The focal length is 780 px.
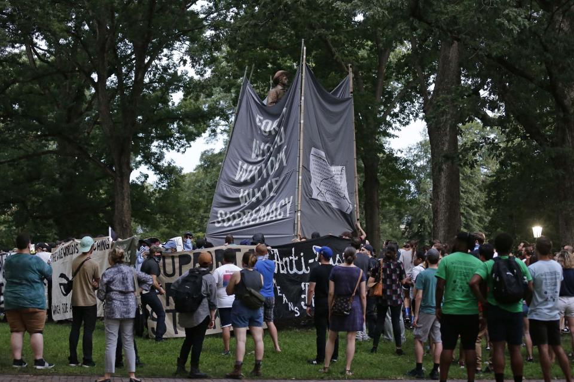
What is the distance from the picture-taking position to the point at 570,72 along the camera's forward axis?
18047 millimetres

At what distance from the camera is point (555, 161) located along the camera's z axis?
19.5 metres

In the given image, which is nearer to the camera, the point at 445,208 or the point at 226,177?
the point at 226,177

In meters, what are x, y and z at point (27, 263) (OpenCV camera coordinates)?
(-3.39, 0.95, 10.25)

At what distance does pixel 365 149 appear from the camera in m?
28.3

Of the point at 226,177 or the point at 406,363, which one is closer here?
the point at 406,363

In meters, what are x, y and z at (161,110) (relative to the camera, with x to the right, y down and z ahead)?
(-5.13, -3.26, 31.95)

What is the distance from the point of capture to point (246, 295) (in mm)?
10344

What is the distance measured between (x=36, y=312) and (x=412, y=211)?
46588 millimetres

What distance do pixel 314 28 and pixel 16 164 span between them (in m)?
14.3

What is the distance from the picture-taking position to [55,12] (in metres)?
25.4

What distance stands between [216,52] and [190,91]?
2.29m

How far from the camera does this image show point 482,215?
2122 inches

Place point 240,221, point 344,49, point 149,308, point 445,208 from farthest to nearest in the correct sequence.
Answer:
1. point 344,49
2. point 445,208
3. point 240,221
4. point 149,308

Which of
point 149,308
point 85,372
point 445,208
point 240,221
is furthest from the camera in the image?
point 445,208

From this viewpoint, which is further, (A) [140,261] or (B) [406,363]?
(A) [140,261]

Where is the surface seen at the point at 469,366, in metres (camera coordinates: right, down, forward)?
(2.04, 1.96, 8.75)

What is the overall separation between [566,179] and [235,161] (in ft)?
26.7

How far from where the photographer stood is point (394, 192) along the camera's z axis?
123 ft

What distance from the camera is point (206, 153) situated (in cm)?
5853

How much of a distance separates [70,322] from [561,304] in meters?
10.2

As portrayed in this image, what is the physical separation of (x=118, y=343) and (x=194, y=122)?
71.3 ft

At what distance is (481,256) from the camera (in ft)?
32.5
